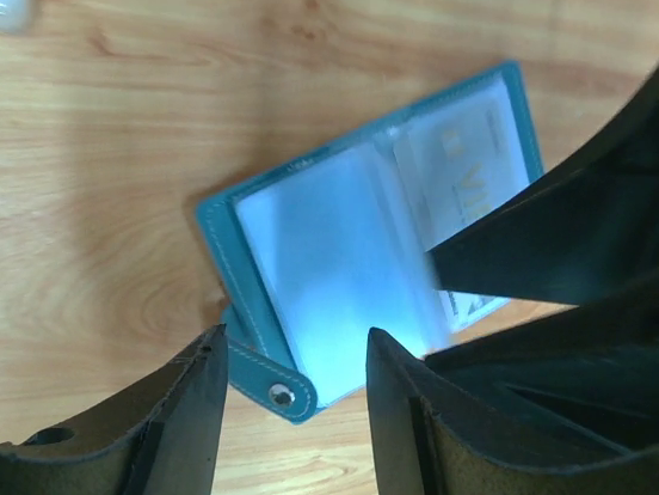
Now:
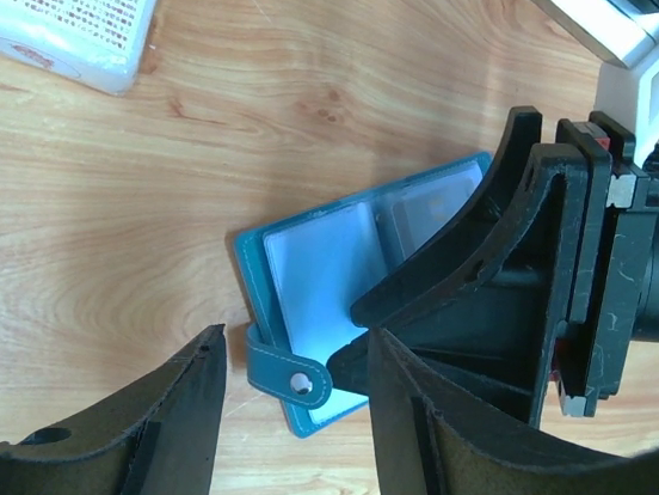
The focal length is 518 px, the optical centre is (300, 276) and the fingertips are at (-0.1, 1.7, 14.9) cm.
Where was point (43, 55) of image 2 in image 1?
out of view
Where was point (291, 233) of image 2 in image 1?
[270, 193]
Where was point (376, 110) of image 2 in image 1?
[369, 18]
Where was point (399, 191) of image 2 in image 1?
[403, 125]
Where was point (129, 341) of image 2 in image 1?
[81, 339]
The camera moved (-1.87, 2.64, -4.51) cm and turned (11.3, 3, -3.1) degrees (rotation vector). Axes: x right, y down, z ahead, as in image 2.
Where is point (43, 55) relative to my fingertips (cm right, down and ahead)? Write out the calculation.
In image 1: out of view, so can't triangulate
Depth by eye: about 18.7 cm
Right of the camera: about -9.4 cm
Down from the camera: about -8.1 cm
Offset = (right, down, depth) - fingertips = (-9.4, -8.1, 18.7) - (-0.1, 1.7, 14.9) = (-9.3, -9.8, 3.8) cm
Is that point where the fingertips would close? no
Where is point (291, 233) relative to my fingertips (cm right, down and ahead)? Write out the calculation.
In image 1: (270, 193)
Lens distortion: small
With the camera's turn undone = (270, 193) rotated by (-11.3, -3, 3.1) degrees = (245, 293)
Shift in y = 293 - 233 = 60 px
Pixels from centre = 293 - 276 = 17 px
Depth = (focal length * move down - pixels from centre * move ahead) / shift = (518 * 2.64 - 17 * (-4.51)) / 60 = (1367.52 - (-76.67)) / 60 = 1444.19 / 60 = 24.1 cm
Right of the camera = (x - centre x) * depth / focal length = (291 - 300) * 24.1 / 518 = -0.4 cm
Down from the camera = (y - centre y) * depth / focal length = (233 - 276) * 24.1 / 518 = -2.0 cm
Offset = (right, down, depth) - fingertips = (-0.4, -2.0, 24.1) - (-0.1, 1.7, 14.9) = (-0.3, -3.7, 9.2) cm
Is that point where the fingertips would close? no
